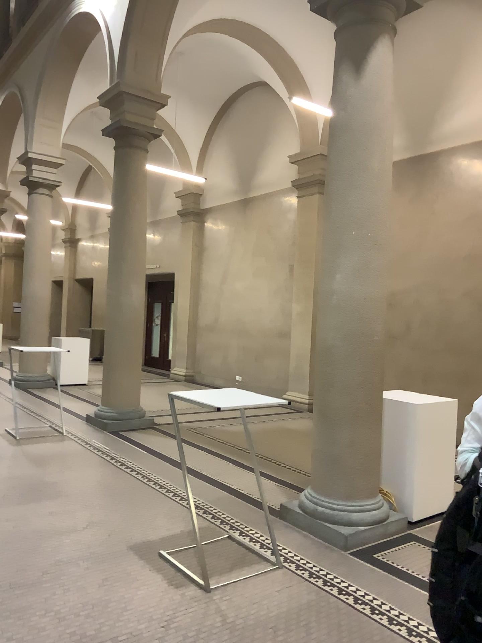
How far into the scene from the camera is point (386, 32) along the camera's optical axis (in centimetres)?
414

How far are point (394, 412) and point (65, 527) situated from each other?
2.74 meters

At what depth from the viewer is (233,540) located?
3875mm

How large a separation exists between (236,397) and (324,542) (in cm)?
133

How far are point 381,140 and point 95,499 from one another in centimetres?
369

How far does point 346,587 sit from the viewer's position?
10.7ft

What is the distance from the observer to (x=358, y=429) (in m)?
4.07

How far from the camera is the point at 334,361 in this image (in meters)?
4.14

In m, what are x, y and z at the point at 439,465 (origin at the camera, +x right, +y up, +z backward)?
(1.72, -1.29, -4.61)

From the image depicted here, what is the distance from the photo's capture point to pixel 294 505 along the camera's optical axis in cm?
425

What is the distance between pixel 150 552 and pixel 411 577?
1.71 metres

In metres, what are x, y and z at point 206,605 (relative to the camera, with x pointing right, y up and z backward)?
(-0.19, -1.63, -3.01)

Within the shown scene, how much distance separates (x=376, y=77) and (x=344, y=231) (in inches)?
46.7

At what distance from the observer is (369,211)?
13.2 ft

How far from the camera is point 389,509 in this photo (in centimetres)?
424

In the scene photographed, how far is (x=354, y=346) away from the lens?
4059 mm

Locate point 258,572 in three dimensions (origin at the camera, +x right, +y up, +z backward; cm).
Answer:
(12, -165, -342)
